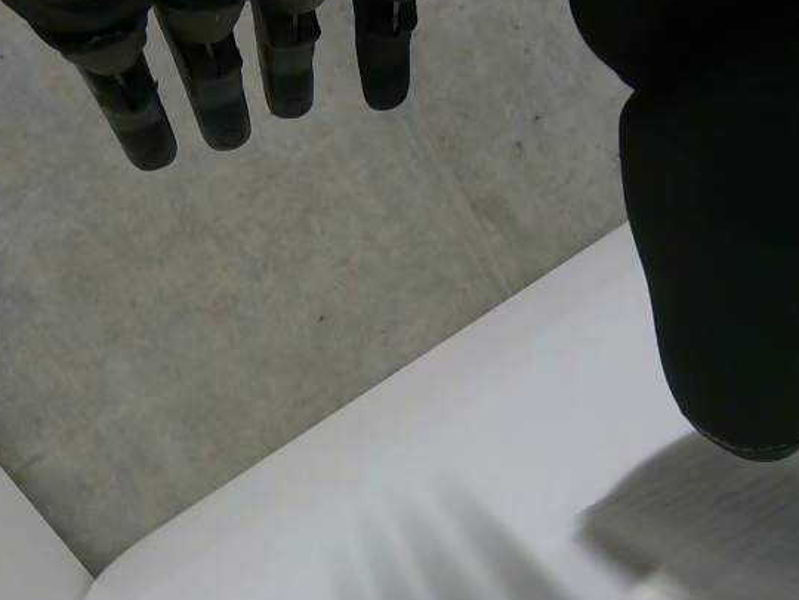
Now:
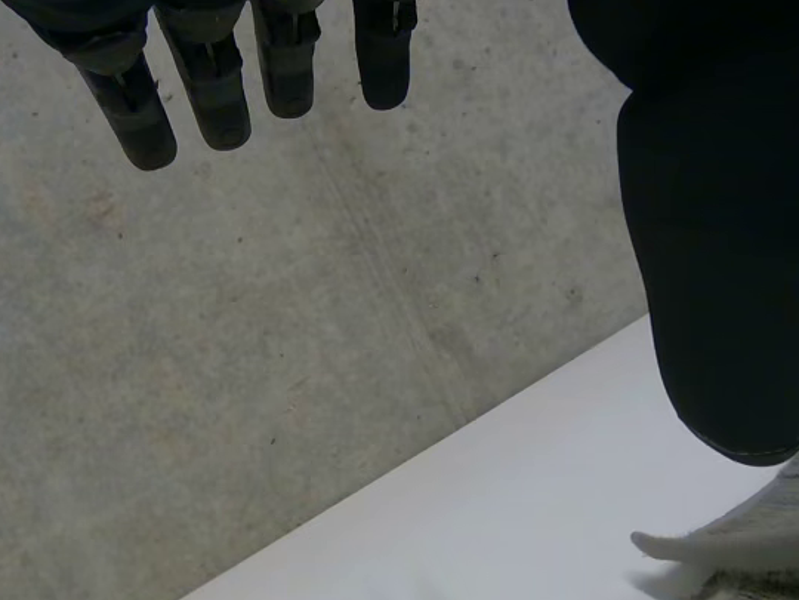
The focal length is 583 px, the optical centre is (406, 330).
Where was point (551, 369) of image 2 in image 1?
[597, 237]
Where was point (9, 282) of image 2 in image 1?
[46, 168]
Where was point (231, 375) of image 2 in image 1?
[275, 254]
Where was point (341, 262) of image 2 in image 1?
[377, 133]
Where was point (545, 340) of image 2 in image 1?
[591, 206]
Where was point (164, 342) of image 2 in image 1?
[206, 224]
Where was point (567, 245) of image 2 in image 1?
[613, 103]
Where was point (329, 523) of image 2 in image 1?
[382, 395]
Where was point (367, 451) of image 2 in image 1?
[415, 325]
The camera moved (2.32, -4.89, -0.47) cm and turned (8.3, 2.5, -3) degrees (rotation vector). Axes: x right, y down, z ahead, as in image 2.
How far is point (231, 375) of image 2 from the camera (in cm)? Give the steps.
Same point in image 1: (275, 254)
Lens distortion: small
With the camera's turn undone = (275, 254) rotated by (-8.3, -2.5, 3) degrees = (251, 331)
Disparity in y = 331 - 375 = -44 px
Pixels from centre = 331 - 330 = 1 px
Depth = (focal length * move down - pixels from centre * move ahead) / disparity = (583 * (-4.89) - 1 * (-0.47)) / (-44) = (-2850.87 - (-0.47)) / (-44) = -2850.4 / (-44) = 64.8 cm
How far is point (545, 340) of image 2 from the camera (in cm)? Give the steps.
Same point in image 1: (591, 206)
Lens distortion: small
With the camera's turn undone = (591, 206) rotated by (-8.3, -2.5, 3) degrees = (564, 302)
Disparity in y = 302 - 340 = -38 px
Pixels from centre = 302 - 330 = -28 px
Depth = (focal length * move down - pixels from centre * move ahead) / disparity = (583 * (-4.89) - (-28) * (-0.47)) / (-38) = (-2850.87 - 13.16) / (-38) = -2864.03 / (-38) = 75.4 cm
